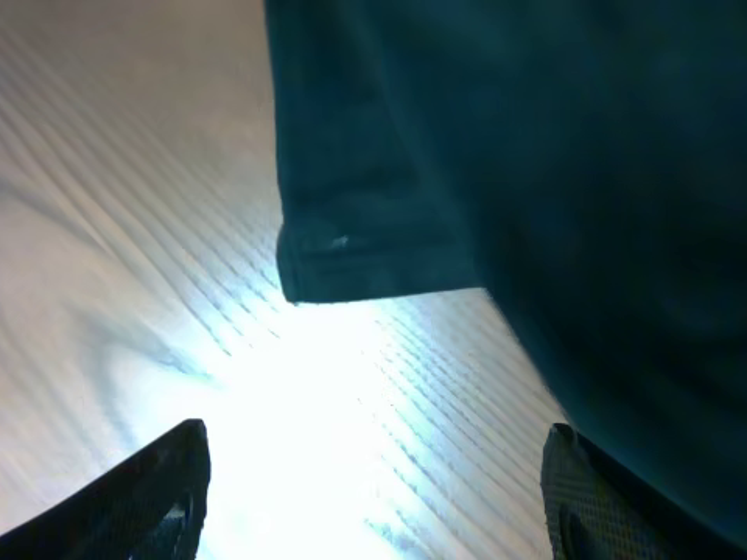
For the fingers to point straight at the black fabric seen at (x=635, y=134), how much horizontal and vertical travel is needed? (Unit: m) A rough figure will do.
0.08 meters right, then 0.05 meters up.

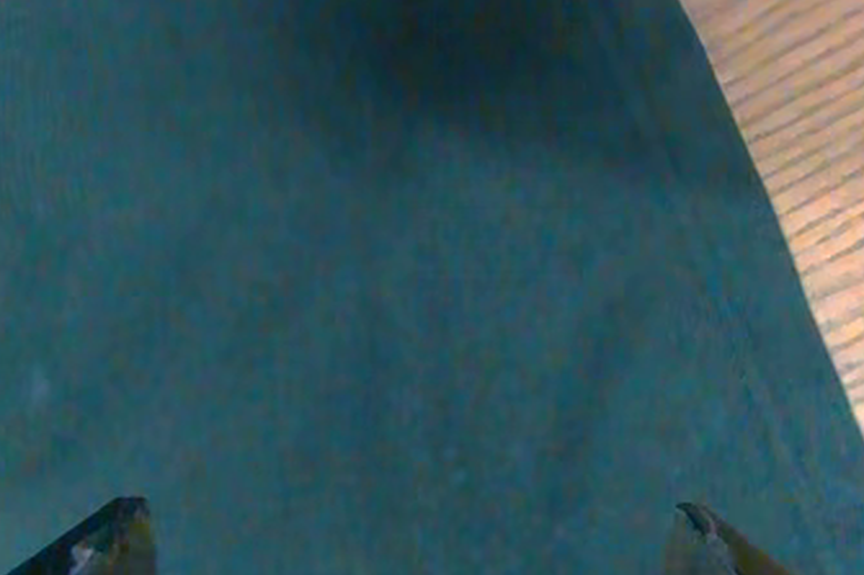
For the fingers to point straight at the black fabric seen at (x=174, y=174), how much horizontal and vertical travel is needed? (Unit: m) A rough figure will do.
0.05 meters left, then 0.01 meters up.

